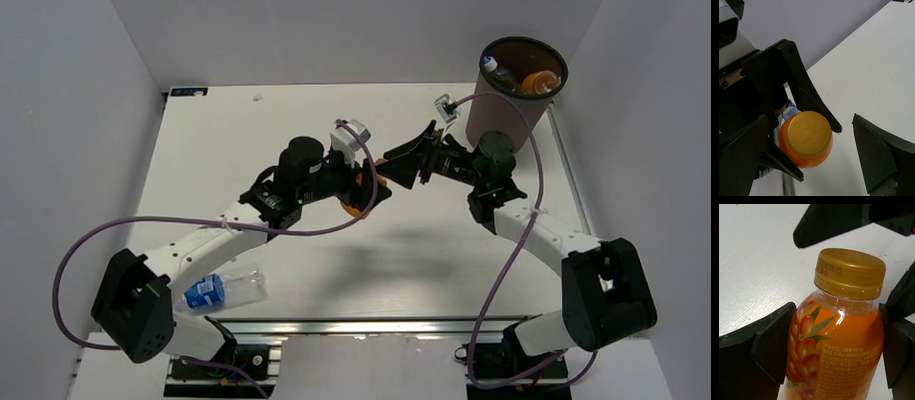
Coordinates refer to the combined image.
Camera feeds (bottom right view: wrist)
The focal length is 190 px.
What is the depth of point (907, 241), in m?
0.495
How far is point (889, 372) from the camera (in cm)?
11.1
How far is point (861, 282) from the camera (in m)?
0.096
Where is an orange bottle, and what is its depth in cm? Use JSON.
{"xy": [840, 332], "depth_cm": 9.8}
